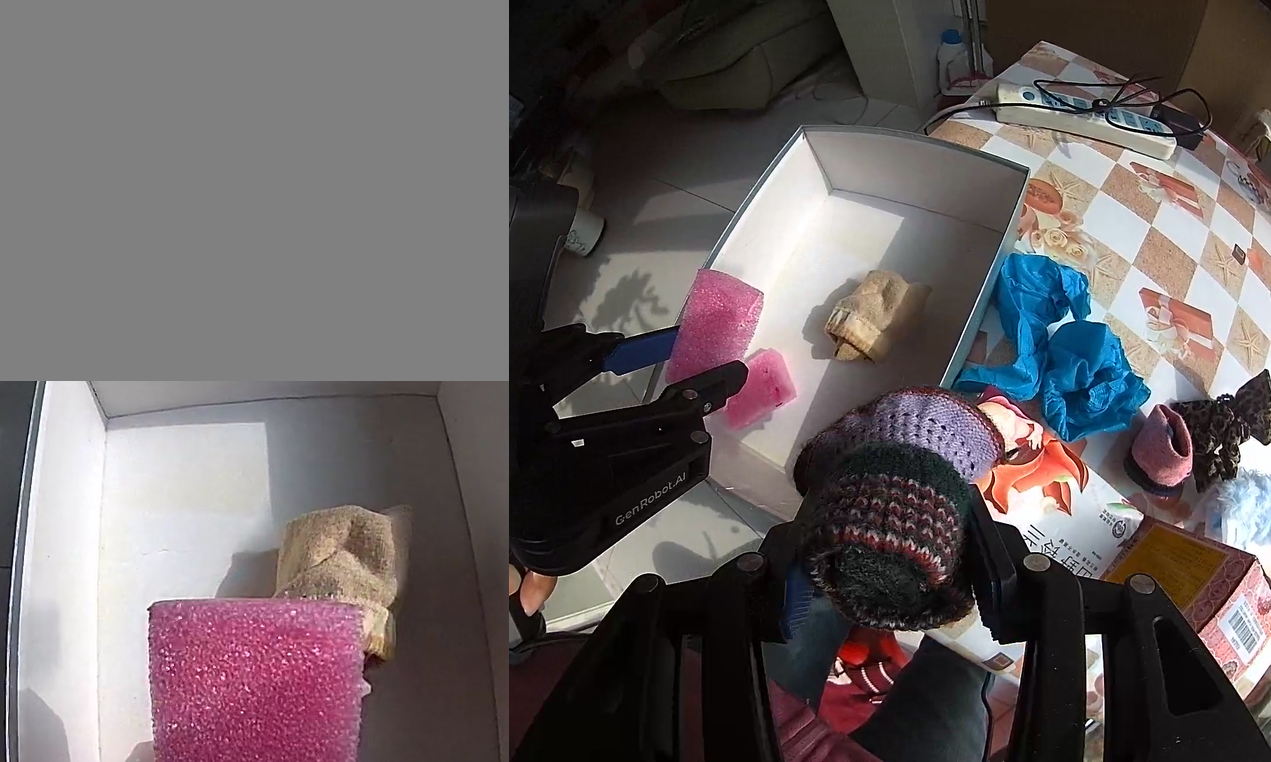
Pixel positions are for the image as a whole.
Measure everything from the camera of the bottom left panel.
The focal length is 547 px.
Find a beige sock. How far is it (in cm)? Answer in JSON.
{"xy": [348, 563], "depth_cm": 22.7}
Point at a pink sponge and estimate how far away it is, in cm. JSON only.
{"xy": [255, 749], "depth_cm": 10.9}
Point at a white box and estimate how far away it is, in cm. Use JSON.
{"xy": [28, 536], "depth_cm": 18.6}
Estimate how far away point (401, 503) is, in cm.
27.9
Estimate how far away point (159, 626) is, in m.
0.110
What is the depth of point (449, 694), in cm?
25.8
